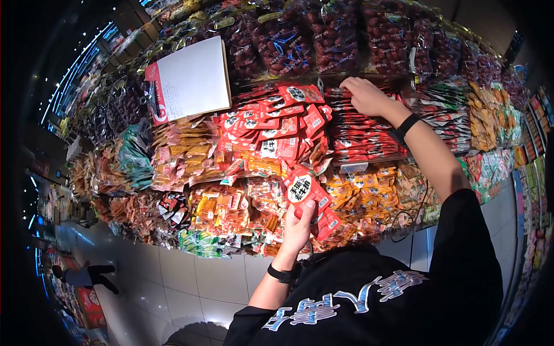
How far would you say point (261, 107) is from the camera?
42.3 cm

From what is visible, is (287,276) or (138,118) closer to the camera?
(287,276)

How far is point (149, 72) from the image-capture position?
0.36m

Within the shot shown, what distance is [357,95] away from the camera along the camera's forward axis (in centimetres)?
38.4

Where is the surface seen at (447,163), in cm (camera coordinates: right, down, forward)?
(29.0, -1.6, 22.7)

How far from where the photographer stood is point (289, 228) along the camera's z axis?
1.162 feet

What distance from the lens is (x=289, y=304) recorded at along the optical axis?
0.882 ft

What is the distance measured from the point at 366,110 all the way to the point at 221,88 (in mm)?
372

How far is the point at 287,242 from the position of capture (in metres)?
0.35

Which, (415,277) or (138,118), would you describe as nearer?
(415,277)

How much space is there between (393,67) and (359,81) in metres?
0.14

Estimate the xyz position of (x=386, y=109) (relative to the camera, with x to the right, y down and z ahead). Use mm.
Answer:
(223, -143, 343)

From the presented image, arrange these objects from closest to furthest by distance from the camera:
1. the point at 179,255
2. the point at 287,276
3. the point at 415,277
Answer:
the point at 415,277 < the point at 287,276 < the point at 179,255

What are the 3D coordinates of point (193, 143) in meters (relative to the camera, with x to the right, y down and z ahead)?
(-0.271, -0.080, 0.453)

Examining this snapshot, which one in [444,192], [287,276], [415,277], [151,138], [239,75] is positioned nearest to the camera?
[415,277]

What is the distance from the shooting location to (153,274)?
1527 mm

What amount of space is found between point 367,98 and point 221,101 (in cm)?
36.9

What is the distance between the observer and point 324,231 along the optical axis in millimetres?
386

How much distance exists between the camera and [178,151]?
455mm

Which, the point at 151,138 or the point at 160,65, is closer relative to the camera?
the point at 160,65

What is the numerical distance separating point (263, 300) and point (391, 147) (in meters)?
0.55

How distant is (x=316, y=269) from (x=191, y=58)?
65.5 centimetres

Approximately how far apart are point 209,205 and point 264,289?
0.44m
